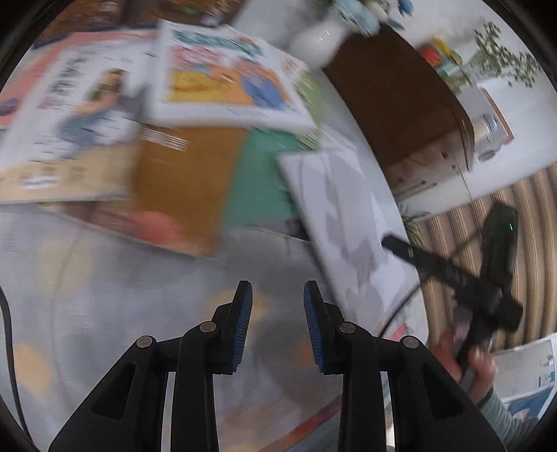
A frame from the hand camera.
Can you tell how much farther the camera is from the spot at pixel 421,201 than from the spot at pixel 148,210?
(a) 2580 millimeters
(b) 1747 millimeters
(c) 3810 millimeters
(d) 1183 millimeters
d
60 millimeters — is the books seen at 195,115 closer than that to the camera?
(a) No
(b) Yes
a
Of the spot at pixel 196,198 and the spot at pixel 397,217, is the latter farther from the camera?
(a) Yes
(b) No
a
Looking at this photo, is the spot at pixel 178,233 farther from the camera than the spot at pixel 201,142?
(a) No
(b) Yes
a
What's the depth to the spot at pixel 226,312?
(a) 46 millimeters
(b) 166 millimeters
(c) 316 millimeters
(d) 87 millimeters
d
